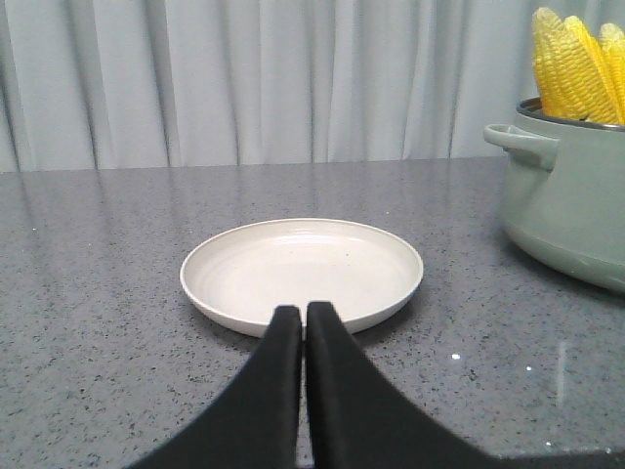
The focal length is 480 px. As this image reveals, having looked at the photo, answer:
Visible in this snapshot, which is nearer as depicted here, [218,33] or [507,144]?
[507,144]

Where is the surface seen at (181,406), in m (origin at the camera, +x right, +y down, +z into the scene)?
(-0.070, 0.112, 0.285)

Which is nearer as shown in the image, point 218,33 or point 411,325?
point 411,325

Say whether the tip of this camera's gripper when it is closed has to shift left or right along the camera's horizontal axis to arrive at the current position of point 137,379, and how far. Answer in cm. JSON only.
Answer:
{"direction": "left", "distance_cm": 10.4}

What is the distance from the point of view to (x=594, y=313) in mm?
367

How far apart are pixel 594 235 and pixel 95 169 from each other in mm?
746

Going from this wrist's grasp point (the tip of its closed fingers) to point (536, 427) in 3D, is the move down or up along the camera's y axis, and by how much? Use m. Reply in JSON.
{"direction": "down", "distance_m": 0.085}

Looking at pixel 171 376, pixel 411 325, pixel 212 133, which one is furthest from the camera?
pixel 212 133

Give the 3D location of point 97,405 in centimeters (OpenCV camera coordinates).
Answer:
(-12.0, 11.3, 28.8)

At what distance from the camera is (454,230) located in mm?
533

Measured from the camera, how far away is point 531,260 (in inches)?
17.90

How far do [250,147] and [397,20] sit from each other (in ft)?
1.043

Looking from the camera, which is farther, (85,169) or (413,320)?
(85,169)

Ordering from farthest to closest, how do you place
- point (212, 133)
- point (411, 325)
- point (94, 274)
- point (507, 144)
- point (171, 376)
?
point (212, 133)
point (94, 274)
point (507, 144)
point (411, 325)
point (171, 376)

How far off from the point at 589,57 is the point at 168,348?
39.1cm

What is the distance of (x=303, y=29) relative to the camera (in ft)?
2.576

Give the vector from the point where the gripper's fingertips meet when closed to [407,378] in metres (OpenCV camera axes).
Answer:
(0.066, 0.072, 0.183)

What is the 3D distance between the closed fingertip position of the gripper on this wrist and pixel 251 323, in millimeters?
204

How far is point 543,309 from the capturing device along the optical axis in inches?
14.78

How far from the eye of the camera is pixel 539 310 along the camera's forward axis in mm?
374

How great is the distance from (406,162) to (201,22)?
15.87 inches

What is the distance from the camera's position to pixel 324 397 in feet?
0.255

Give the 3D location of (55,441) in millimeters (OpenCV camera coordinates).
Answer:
(-133, 122, 263)

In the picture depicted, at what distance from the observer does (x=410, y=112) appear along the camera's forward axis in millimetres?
825

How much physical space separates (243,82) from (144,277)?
1.532ft

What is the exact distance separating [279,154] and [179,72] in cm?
21.1

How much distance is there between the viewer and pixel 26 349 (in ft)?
1.127
